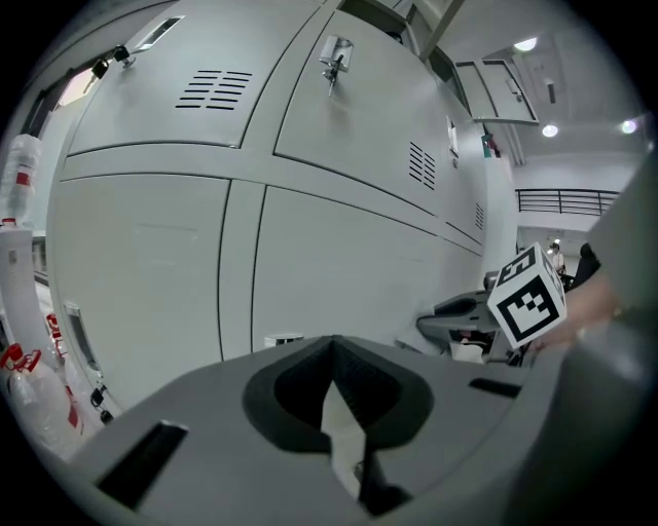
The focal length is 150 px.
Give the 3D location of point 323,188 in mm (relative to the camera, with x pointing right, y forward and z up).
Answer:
(-7, 145, 73)

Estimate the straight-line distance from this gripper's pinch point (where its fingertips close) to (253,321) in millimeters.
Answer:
86

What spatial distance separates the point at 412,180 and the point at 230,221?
0.764 ft

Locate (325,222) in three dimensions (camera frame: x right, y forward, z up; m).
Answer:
(-0.004, 0.151, 0.039)

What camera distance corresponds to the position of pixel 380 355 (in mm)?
76

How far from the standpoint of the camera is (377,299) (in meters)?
0.194

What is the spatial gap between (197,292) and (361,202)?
0.610 feet

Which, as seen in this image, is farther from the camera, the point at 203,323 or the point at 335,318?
the point at 335,318

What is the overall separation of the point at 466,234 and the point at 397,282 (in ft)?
0.823

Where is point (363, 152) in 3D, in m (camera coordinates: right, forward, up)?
(0.039, 0.156, 0.127)

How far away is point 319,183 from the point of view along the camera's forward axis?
0.142 metres

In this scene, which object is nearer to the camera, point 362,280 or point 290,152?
point 290,152

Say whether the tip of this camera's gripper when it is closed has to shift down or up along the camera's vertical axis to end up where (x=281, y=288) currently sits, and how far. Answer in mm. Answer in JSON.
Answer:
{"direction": "up", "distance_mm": 28}

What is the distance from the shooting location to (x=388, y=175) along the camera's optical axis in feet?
0.571

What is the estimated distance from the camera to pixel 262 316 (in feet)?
0.457

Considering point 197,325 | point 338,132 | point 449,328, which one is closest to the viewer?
point 197,325

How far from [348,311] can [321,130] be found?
20.4cm

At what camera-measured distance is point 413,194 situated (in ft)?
0.643

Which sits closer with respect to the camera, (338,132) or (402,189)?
(338,132)

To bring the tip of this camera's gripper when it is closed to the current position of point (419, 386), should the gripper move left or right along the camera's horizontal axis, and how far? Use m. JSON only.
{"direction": "right", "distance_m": 0.028}

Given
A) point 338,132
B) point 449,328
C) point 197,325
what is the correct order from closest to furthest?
point 197,325
point 338,132
point 449,328

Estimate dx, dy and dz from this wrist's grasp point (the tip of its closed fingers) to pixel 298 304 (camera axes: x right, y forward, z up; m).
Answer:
(-0.040, 0.043, 0.010)

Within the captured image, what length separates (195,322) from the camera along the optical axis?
11.3 centimetres

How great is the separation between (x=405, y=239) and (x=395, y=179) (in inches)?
3.24

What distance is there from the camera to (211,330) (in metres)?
0.120

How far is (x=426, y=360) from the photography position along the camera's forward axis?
0.215 feet
